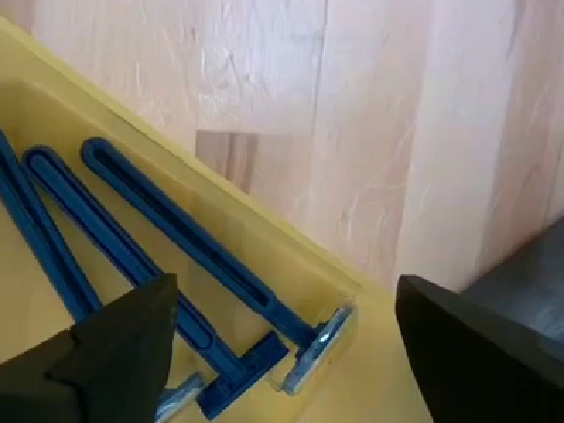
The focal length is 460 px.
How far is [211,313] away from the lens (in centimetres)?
17.3

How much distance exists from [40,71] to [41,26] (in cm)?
1.3

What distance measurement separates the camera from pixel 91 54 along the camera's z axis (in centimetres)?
14.1

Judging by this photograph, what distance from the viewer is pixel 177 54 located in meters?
0.150

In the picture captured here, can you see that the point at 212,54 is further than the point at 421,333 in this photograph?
Yes

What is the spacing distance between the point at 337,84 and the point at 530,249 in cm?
12.2

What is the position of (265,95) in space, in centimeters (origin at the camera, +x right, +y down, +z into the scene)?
(-0.6, -4.1, 16.4)

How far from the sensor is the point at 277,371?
18.7 centimetres

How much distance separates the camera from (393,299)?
0.201 metres

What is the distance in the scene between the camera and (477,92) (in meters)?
0.195

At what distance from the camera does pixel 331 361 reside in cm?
19.7

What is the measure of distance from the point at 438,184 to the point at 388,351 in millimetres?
76

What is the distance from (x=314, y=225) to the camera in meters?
0.181

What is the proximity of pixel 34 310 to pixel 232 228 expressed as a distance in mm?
74

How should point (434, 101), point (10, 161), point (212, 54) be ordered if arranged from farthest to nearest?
point (434, 101)
point (212, 54)
point (10, 161)

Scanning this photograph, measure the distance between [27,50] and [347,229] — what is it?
0.129 m

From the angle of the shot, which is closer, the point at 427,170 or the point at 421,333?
the point at 421,333

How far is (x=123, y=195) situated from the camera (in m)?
0.148

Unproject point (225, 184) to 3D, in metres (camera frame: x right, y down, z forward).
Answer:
(-0.021, -0.010, 0.165)

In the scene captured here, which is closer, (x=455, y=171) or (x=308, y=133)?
(x=308, y=133)

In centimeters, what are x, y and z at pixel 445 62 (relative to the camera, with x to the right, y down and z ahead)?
(6.5, -5.9, 18.7)

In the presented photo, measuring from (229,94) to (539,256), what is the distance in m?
0.154

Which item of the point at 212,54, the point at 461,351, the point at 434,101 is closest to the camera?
the point at 461,351
